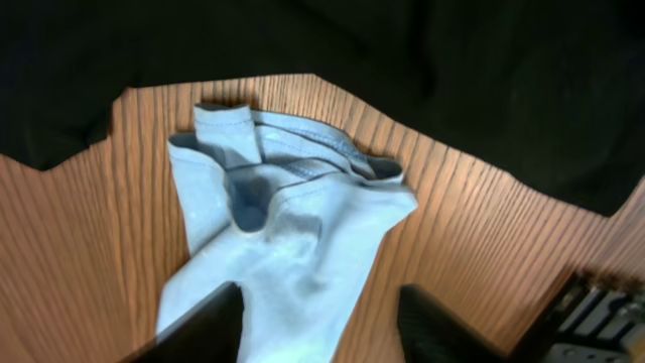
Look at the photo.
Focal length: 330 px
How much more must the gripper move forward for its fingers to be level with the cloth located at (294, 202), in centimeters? 12.0 cm
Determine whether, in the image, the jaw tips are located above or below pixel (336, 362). above
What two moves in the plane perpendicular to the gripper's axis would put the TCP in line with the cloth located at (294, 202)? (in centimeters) 1.7 cm to the left, 3.2 cm down
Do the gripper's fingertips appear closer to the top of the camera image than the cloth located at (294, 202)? no
